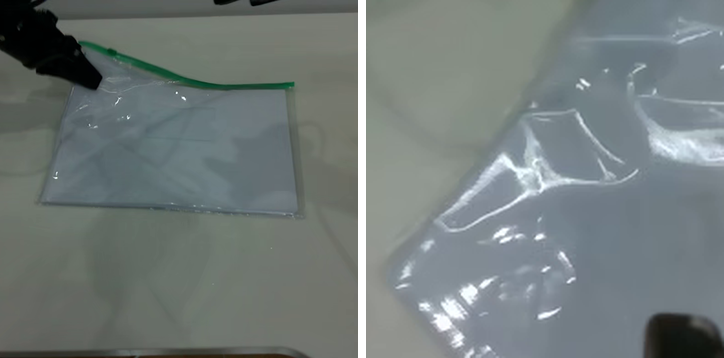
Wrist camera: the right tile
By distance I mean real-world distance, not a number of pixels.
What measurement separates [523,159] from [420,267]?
0.187ft

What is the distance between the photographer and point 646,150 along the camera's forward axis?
40.4 cm

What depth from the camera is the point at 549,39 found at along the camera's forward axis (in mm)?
438

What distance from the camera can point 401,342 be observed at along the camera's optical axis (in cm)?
41.7

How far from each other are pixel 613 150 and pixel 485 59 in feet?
0.237

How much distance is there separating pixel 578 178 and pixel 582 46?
0.055 metres

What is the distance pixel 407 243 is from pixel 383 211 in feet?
0.063

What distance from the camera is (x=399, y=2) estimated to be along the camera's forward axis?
475mm

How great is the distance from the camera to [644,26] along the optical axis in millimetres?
422

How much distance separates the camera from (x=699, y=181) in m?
0.393

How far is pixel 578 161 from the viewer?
1.357 feet

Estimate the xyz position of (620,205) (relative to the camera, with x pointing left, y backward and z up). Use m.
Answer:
(-0.027, -0.401, -0.009)

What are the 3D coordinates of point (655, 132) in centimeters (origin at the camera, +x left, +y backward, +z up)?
(-4.0, -40.5, 1.7)

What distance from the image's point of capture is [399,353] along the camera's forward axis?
41.6cm

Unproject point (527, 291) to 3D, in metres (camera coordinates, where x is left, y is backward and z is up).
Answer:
(0.006, -0.404, -0.040)

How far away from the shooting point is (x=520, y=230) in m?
0.413
